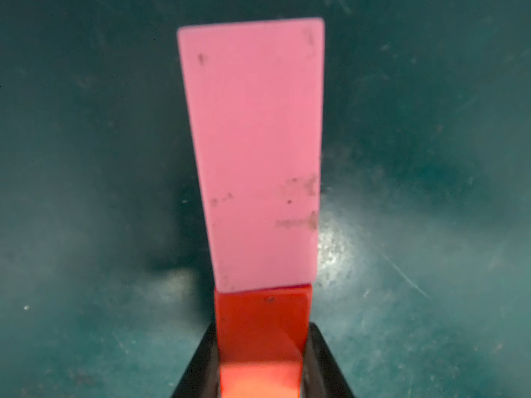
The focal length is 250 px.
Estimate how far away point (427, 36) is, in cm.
6.1
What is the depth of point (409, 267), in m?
0.085
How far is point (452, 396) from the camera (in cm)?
11.3
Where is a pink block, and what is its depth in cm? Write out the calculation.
Location: (272, 188)
Opposite edges: (196, 160), (320, 151)
Apparent size = √((320 − 196)² + (160 − 151)²) = 124 px
Actual size ≈ 2.8 cm
Depth = focal length × actual size ÷ apparent size = 250 × 2.8 ÷ 124 = 5.6 cm
